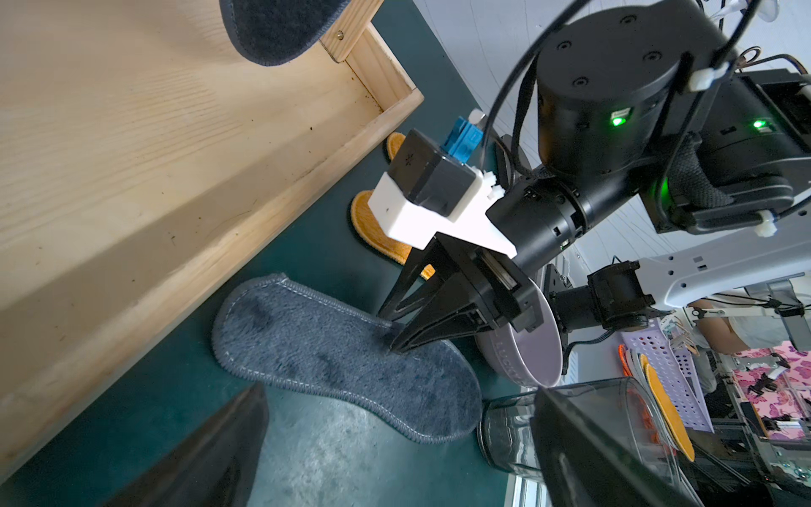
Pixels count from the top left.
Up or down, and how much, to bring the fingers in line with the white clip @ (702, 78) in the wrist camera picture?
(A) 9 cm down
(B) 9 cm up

B

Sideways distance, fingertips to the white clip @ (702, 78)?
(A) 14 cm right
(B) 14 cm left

A

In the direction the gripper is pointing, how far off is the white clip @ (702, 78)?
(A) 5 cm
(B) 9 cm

B

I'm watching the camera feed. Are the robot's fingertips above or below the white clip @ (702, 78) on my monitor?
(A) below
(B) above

A

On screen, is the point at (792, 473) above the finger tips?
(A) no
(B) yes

A

